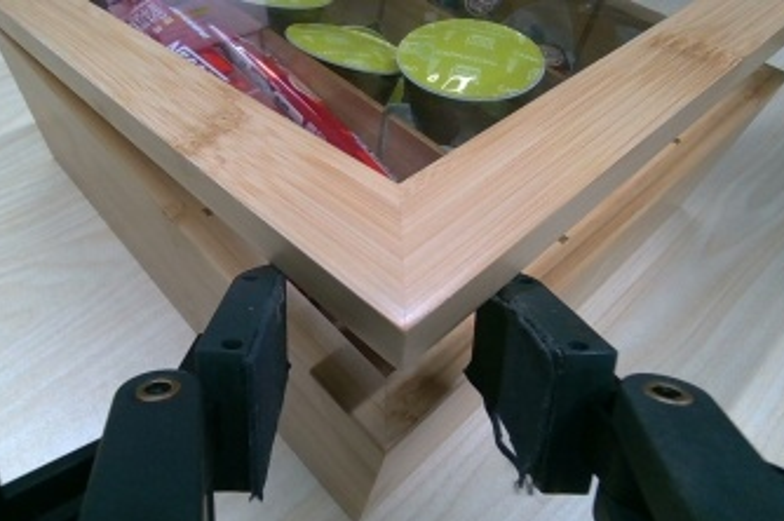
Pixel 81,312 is 0.0 cm above the work surface.
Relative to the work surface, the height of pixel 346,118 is 7.0 cm.
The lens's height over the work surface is 17.7 cm.
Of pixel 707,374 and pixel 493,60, pixel 493,60 is higher.
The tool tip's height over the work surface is 8.4 cm.
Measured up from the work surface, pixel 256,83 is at 7.5 cm.
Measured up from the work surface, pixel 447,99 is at 7.9 cm.
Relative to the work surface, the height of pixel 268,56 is 7.5 cm.
